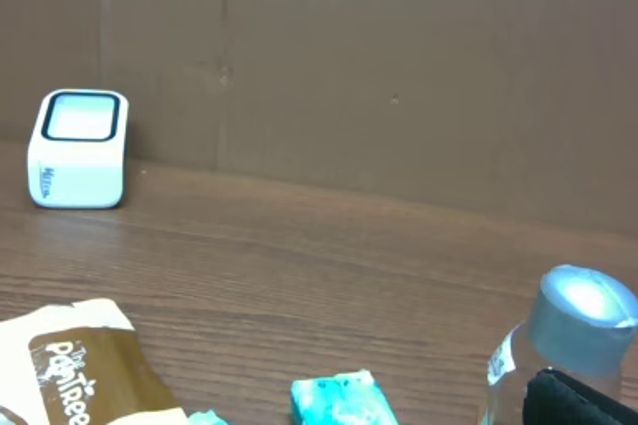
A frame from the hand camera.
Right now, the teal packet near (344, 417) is 8.6 in from the gripper tips.
